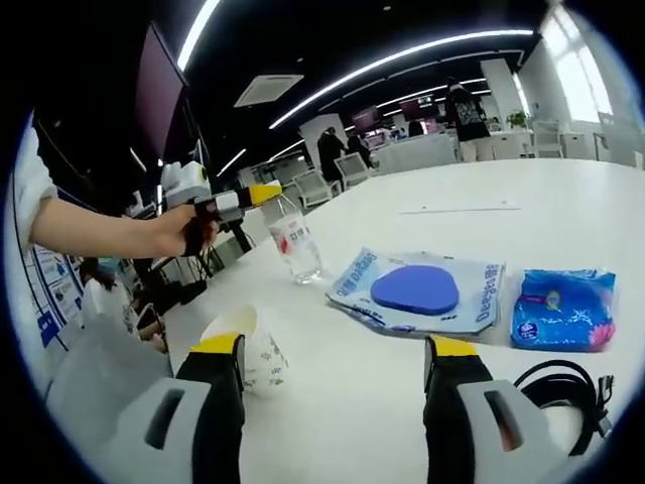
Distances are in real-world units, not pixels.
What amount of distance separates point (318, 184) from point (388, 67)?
3399 millimetres

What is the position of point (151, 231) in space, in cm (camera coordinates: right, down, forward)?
(-25.2, -2.0, 21.7)

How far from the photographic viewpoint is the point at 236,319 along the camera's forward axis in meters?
0.19

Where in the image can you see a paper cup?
(247, 348)

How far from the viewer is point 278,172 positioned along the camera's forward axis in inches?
199.95

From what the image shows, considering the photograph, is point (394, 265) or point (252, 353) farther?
point (394, 265)

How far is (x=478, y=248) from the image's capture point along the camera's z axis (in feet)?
0.86

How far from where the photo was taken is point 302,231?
0.33 m

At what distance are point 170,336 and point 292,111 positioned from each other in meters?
4.94

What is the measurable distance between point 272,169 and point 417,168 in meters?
4.67

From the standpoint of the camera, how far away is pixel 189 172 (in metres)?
0.26

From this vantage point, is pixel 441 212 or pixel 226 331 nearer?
pixel 226 331

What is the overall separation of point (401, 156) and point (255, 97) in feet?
9.70

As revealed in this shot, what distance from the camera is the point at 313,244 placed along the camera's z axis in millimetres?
347

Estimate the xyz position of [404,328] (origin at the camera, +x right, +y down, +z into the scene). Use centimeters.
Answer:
(7.1, 8.1, 18.9)

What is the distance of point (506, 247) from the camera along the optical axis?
0.23m

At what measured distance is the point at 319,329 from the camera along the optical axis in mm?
247

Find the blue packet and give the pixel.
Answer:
(562, 311)

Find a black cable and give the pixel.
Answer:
(558, 388)

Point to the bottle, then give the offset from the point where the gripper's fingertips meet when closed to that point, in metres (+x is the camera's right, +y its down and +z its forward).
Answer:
(294, 242), offset (-0.069, -0.060, 0.197)
